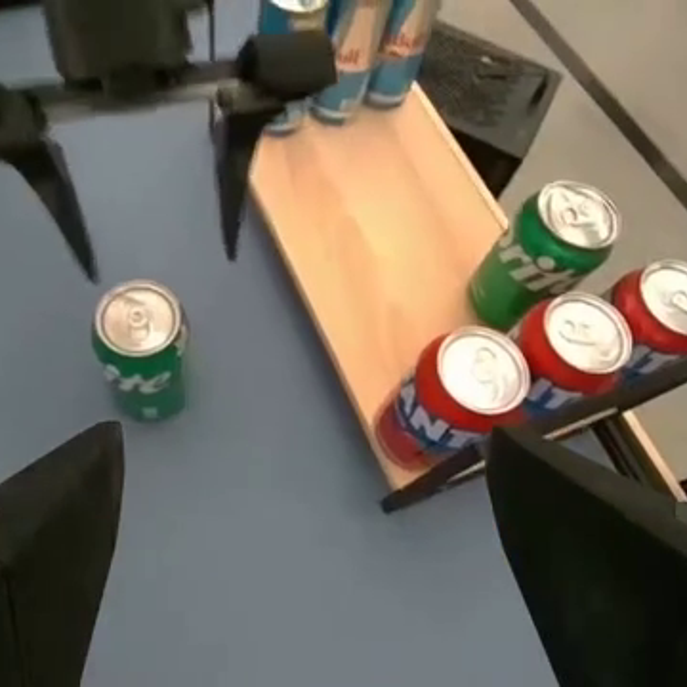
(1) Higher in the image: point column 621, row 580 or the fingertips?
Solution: the fingertips
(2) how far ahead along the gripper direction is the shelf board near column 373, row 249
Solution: 43.2 centimetres
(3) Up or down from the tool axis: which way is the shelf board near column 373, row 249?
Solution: down
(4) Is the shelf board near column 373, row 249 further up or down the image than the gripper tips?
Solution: up
